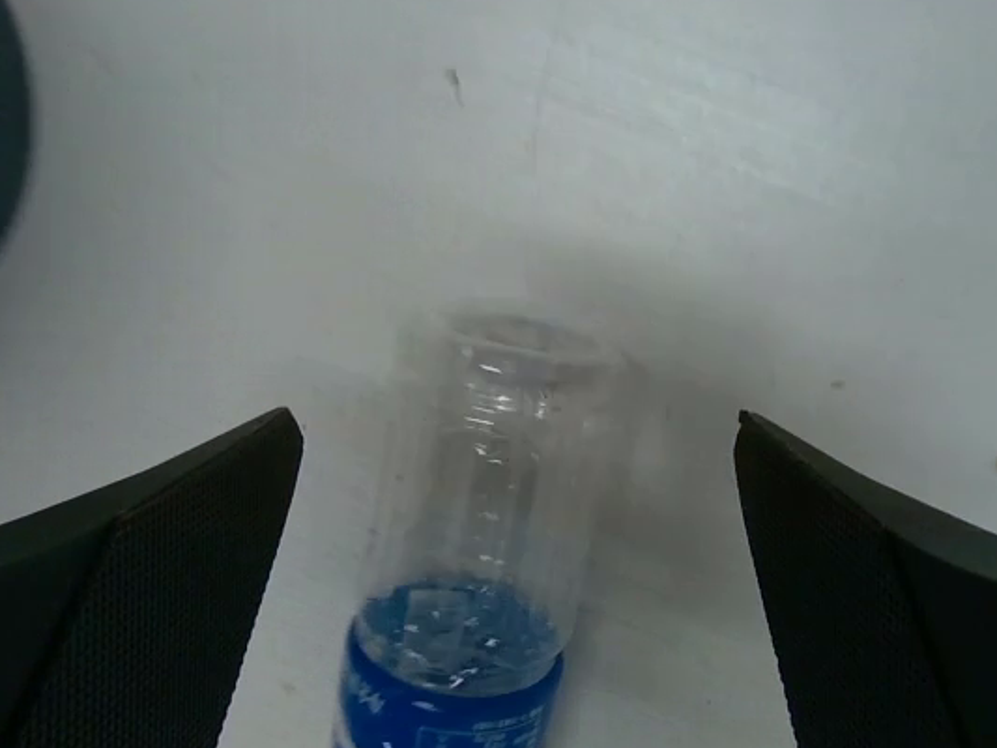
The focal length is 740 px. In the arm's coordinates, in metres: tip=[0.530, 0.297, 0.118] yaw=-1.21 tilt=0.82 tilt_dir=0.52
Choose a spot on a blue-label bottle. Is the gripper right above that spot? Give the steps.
Blue-label bottle: pixel (489, 517)
Going straight down, the gripper lands at: (576, 370)
Offset right in the picture ≈ -0.031 m
Offset up in the picture ≈ -0.053 m
Picture right, in the arm's axes = (cos(yaw), sin(yaw)) = (cos(-1.21), sin(-1.21)) = (0.353, -0.936)
Picture up, in the arm's axes = (-sin(yaw), cos(yaw)) = (0.936, 0.353)
Move = offset right × picture right + offset up × picture up = -0.031 × (0.353, -0.936) + (-0.053) × (0.936, 0.353) = (-0.061, 0.010) m
Target = tip + move = (0.530, 0.297) + (-0.061, 0.010) = (0.469, 0.307) m
Length of the move = √((-0.061)² + 0.010²) = 0.062 m
Lined up (within 0.02 m)? 0.062 ≥ 0.02, so no
